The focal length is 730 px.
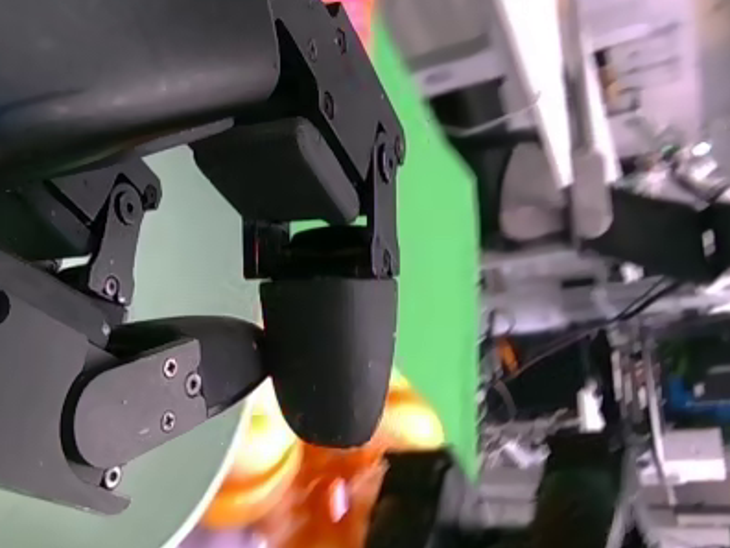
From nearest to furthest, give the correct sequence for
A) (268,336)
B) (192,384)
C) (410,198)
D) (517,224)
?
(192,384)
(268,336)
(410,198)
(517,224)

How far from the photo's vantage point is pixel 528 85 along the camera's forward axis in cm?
123.3

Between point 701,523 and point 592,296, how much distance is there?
10.887 feet

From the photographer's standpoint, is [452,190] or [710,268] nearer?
[452,190]

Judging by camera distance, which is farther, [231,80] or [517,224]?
[517,224]

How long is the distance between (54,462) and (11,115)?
5.0cm

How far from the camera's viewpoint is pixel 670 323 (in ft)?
10.870

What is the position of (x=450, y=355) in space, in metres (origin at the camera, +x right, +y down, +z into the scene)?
(0.082, 0.080, 0.717)

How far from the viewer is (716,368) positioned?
10.631 feet

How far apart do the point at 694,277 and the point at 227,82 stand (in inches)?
86.18

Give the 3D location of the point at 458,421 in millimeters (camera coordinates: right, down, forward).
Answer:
(90, 145, 714)

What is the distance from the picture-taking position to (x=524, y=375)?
3103mm

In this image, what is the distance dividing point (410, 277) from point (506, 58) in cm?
71.8

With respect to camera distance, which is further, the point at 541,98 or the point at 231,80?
the point at 541,98

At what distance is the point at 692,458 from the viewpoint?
16.731ft

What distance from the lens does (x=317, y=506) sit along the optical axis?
0.357 metres

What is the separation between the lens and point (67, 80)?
6.2 cm

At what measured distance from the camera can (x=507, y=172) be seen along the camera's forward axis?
198.9 centimetres

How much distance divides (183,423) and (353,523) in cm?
24.8

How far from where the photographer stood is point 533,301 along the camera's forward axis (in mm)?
2710

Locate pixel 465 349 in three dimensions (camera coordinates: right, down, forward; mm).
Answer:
(103, 79, 764)

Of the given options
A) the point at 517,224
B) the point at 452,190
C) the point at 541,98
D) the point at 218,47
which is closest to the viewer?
the point at 218,47

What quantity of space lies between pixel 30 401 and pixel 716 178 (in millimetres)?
2480
